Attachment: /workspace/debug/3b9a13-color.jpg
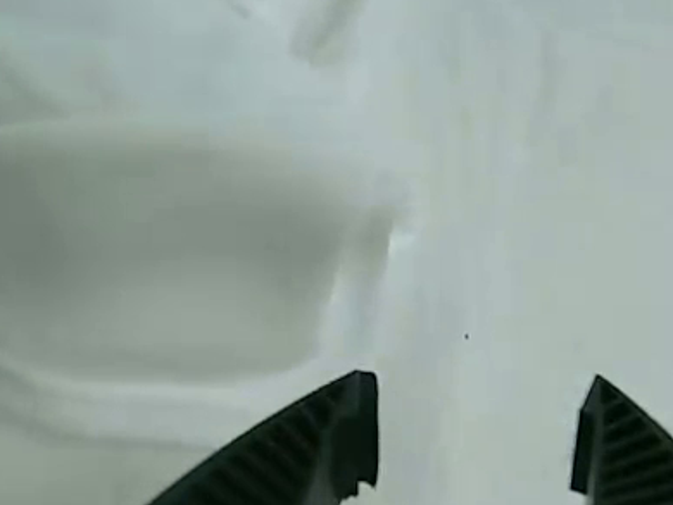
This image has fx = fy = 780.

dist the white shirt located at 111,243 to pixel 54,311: 0.022 meters.
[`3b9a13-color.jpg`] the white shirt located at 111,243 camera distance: 0.196 meters.
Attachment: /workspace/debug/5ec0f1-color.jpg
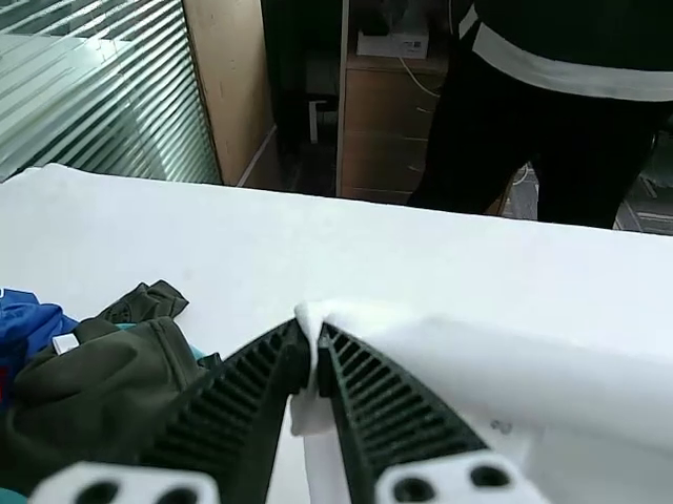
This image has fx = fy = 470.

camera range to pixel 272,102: 1.820 meters.
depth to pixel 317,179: 2.093 meters.
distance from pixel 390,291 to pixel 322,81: 1.826 meters.
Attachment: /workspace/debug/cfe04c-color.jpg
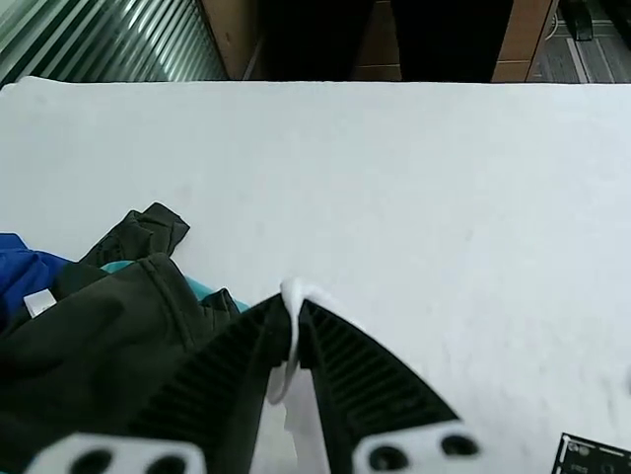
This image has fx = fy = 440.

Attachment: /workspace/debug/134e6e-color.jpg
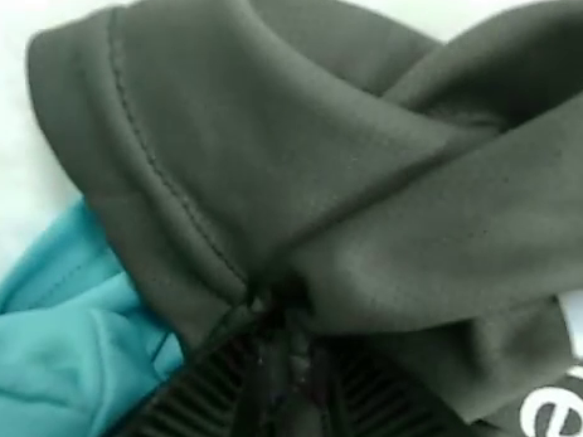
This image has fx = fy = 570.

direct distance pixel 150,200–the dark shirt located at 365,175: 0.050 meters.
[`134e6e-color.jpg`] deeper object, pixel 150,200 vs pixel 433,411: Pixel 150,200.
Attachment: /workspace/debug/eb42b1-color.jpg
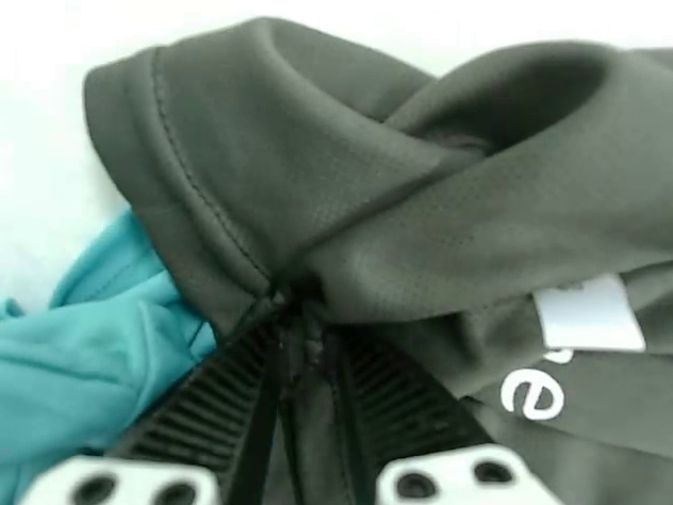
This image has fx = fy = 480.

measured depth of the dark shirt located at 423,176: 0.107 meters.
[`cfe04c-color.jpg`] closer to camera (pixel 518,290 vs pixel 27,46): Pixel 518,290.
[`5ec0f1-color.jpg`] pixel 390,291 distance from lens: 0.505 meters.
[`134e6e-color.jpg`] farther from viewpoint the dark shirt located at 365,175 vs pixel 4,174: Pixel 4,174.
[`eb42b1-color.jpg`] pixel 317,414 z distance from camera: 0.128 meters.
